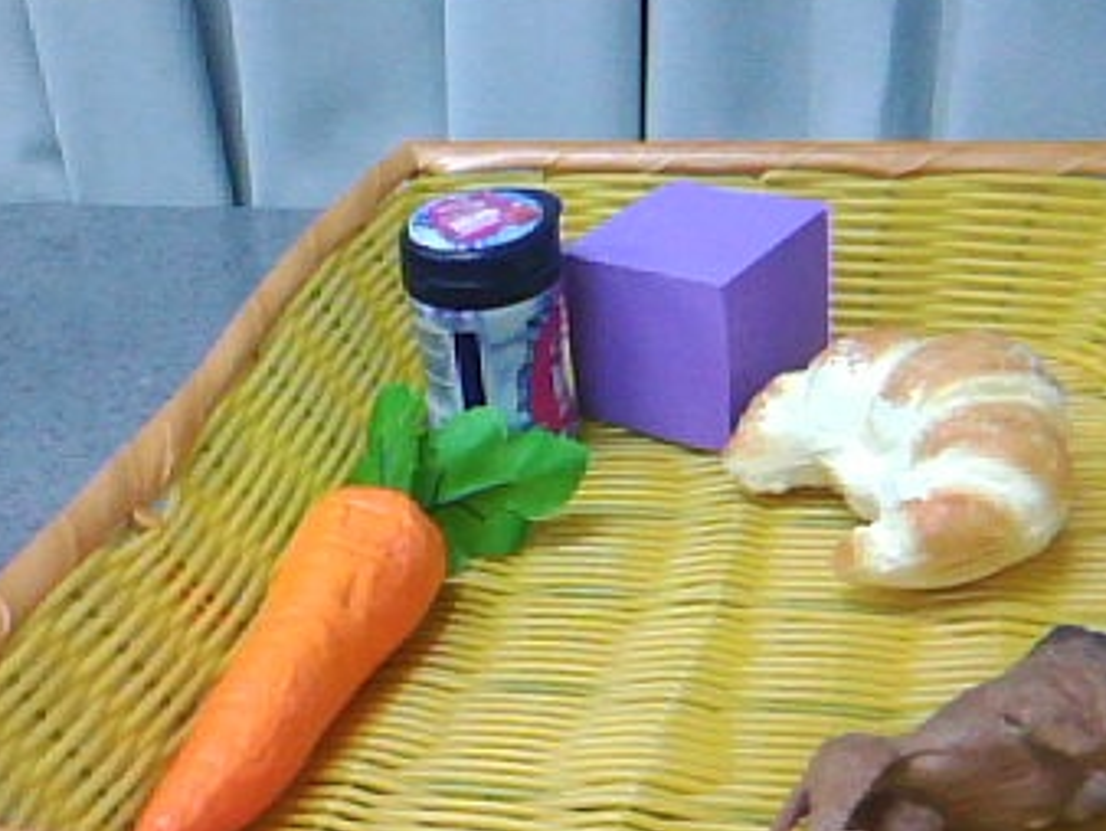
From what you can see, is the croissant located at (937, 433) too wide to fit between fingers opened to 4.4 centimeters? (Y/N)
=> Y
Which horizontal direction must the croissant located at (937, 433) itself travel to be centred in the picture?
=> Left
The brown toy animal located at (1061, 737) doesn't move. Which way, right or left, does the yellow basket located at (610, 705) need to travel in the image to reach it?
=> Right
Tell me the move, in the camera's own directions (left/right, up/down, forward/back), that brings the carrot located at (443, 498) to where the yellow basket located at (610, 705) is.
=> Right 4.1 centimeters; down 5.6 centimeters; back 5.4 centimeters
